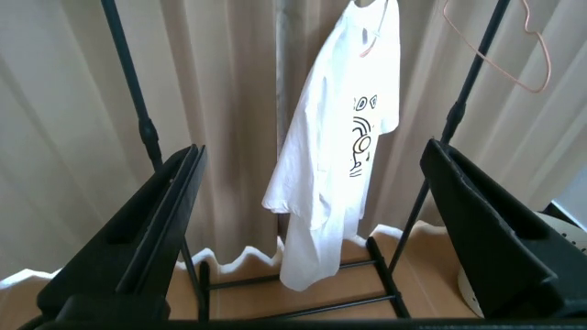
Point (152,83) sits 78 cm from the camera.
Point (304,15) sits 73 cm from the camera.
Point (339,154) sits 61 cm from the camera.
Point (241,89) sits 82 cm from the camera.
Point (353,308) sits 118 cm from the camera.
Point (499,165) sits 109 cm from the camera.
